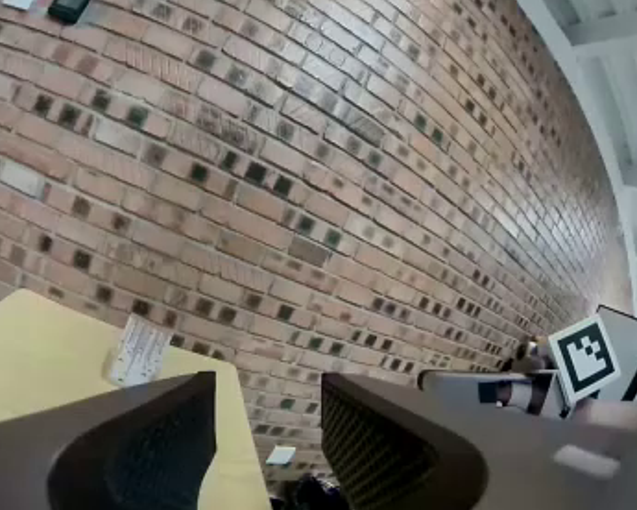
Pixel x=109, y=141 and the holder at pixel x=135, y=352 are 46.2 centimeters apart.
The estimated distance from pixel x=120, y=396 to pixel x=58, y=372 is 55.9 centimeters.
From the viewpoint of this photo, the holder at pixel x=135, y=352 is 45.0 centimeters away.
